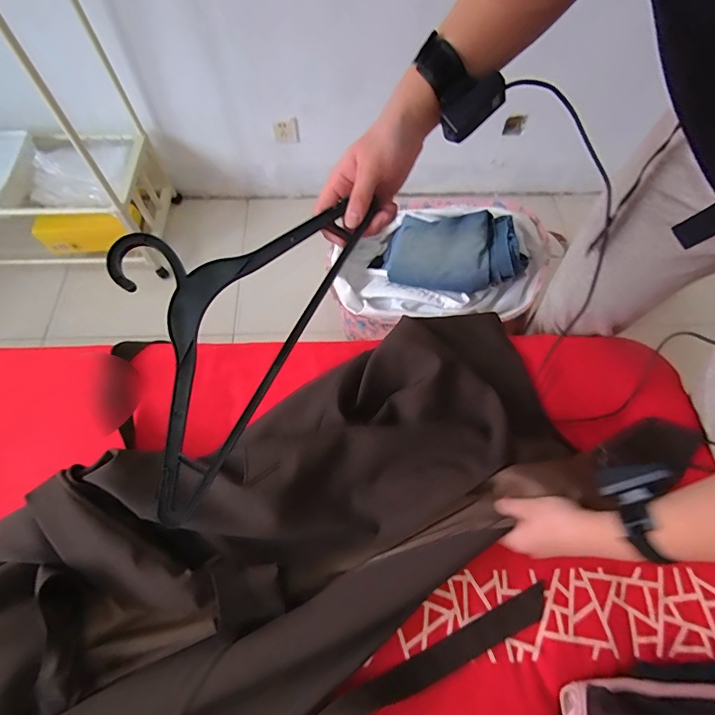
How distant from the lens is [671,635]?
59.1 centimetres

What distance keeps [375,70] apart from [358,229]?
131.9 cm

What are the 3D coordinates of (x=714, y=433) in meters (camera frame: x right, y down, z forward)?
(0.564, 0.120, 0.648)

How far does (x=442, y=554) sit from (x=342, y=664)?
0.601 feet

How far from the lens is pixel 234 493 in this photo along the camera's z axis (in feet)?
1.883

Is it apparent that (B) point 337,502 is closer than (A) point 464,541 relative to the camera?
No

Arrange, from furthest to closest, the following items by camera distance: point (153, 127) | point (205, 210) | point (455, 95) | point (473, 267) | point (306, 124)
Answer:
1. point (205, 210)
2. point (306, 124)
3. point (153, 127)
4. point (473, 267)
5. point (455, 95)

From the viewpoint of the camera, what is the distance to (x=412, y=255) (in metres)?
0.969

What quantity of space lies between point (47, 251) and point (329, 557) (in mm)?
1417

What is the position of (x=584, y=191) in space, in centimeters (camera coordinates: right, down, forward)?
(93.3, -68.3, 168.8)

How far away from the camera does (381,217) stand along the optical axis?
0.444m

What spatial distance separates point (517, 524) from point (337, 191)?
1.506 ft

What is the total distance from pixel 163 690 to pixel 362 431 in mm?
406

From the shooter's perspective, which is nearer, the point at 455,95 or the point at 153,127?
the point at 455,95

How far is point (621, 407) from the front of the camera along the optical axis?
717 millimetres

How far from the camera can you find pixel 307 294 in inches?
52.78

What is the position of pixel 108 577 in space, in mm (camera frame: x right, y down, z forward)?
(-337, 297, 555)

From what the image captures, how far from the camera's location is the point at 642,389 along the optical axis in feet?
2.354

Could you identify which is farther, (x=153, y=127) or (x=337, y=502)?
(x=153, y=127)

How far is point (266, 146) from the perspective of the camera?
1421 millimetres

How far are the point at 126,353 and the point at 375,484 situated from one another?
0.510m

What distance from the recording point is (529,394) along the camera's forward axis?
0.713m

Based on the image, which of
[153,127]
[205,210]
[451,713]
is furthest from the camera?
[205,210]
